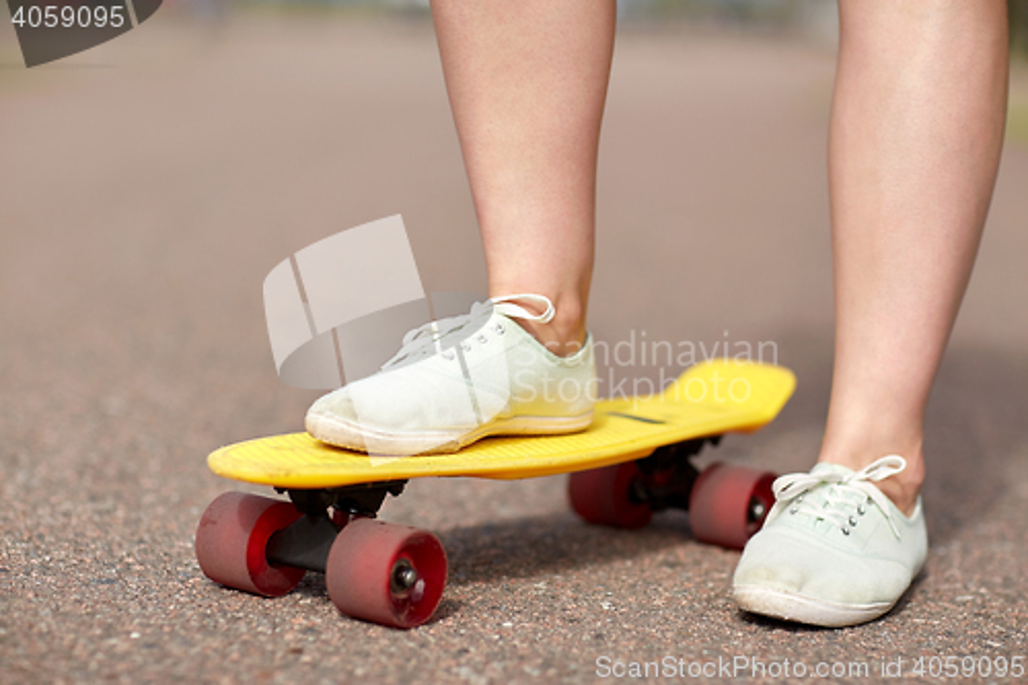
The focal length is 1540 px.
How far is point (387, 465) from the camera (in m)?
1.105
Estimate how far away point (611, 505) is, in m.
1.402
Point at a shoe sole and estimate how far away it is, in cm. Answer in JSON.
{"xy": [436, 439], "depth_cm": 115.1}
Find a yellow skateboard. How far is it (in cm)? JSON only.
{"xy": [414, 558], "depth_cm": 108.8}
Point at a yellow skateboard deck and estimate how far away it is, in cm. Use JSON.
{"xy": [537, 455], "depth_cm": 118.3}
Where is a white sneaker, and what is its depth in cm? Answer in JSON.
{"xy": [463, 387], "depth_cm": 116.2}
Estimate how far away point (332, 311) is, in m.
1.225
